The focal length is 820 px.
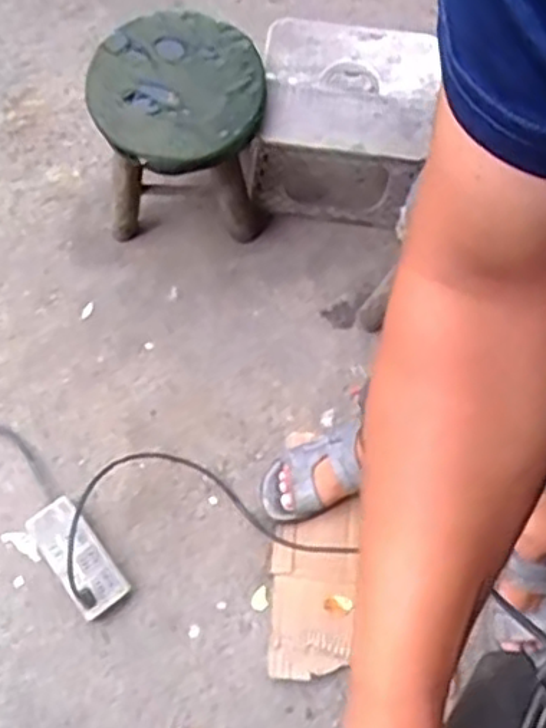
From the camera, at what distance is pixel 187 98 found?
1.222 metres

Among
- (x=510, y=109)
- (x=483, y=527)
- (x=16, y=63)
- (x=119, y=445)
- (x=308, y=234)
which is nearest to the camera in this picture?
(x=510, y=109)

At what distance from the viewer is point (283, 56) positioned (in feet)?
4.227

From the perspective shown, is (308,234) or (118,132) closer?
(118,132)

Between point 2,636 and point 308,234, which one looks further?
point 308,234

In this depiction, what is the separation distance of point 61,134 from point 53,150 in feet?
0.131

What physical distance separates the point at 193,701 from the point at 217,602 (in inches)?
5.53

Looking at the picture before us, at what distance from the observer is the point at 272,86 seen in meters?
1.268

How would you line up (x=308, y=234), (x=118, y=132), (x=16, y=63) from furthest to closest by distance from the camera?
(x=16, y=63) → (x=308, y=234) → (x=118, y=132)

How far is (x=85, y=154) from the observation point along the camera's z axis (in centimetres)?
150.5

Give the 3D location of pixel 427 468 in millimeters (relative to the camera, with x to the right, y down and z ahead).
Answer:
(69, 46, 365)

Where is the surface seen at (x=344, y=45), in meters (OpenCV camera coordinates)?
(0.114, -0.510, 1.302)

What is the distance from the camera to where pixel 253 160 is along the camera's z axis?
134.7cm

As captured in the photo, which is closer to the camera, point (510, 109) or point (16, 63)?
point (510, 109)

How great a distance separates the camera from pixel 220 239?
144.9 cm

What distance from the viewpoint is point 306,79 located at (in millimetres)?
1281

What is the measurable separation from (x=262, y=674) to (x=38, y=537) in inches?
15.49

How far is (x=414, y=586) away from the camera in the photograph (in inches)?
14.40

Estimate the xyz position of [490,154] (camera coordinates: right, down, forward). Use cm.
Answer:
(8.3, -8.0, 31.2)

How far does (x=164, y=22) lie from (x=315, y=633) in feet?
3.161

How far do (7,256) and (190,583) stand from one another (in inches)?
25.79

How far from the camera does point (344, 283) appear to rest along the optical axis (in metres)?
1.412

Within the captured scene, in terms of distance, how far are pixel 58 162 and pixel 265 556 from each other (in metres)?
0.819
